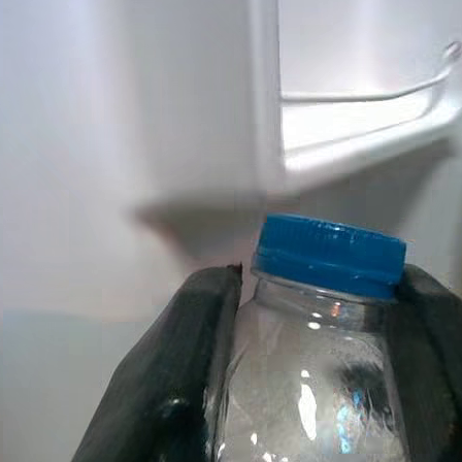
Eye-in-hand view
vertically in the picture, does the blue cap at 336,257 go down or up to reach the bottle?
down

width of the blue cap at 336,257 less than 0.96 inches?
yep

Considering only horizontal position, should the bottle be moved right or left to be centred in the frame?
left

